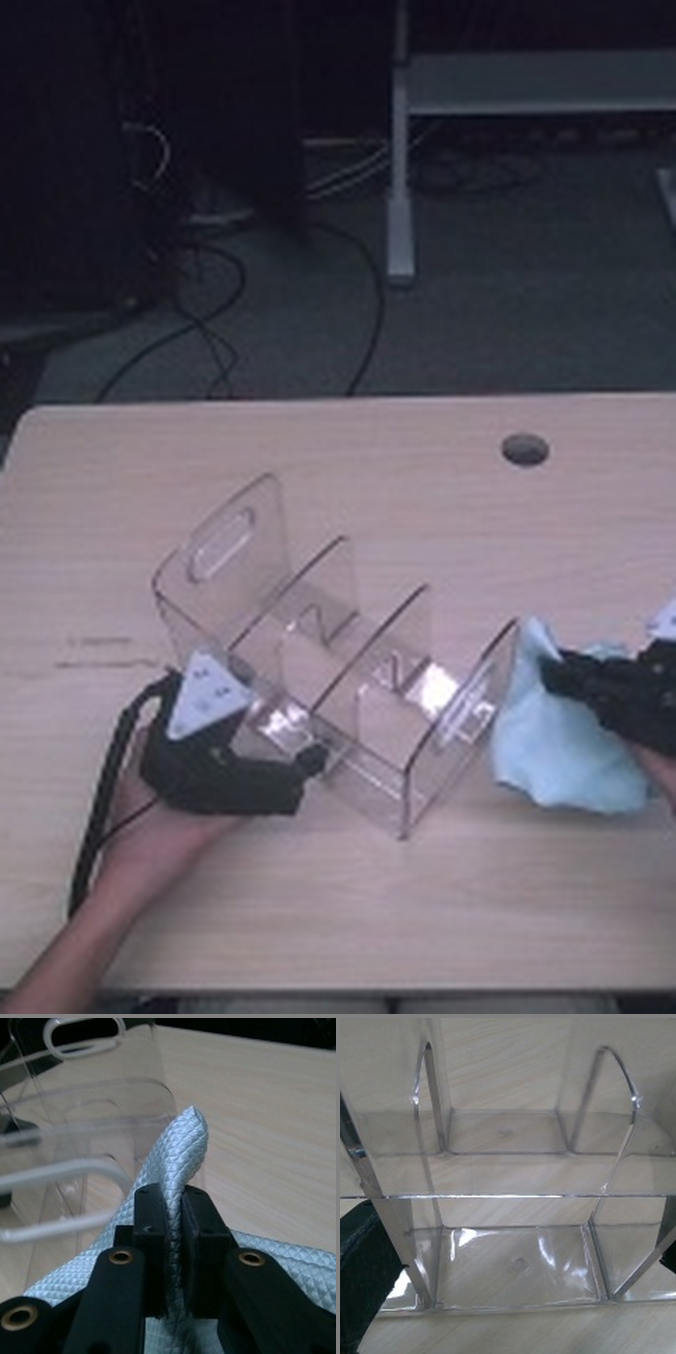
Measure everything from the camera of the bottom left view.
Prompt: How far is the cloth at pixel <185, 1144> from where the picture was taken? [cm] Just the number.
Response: 10.0

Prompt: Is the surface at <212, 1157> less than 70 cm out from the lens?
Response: yes

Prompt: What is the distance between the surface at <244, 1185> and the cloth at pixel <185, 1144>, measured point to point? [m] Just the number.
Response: 0.195

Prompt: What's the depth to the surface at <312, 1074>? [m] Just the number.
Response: 0.410

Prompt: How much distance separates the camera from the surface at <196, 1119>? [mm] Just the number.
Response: 106

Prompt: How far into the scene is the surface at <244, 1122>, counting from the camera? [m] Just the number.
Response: 0.354

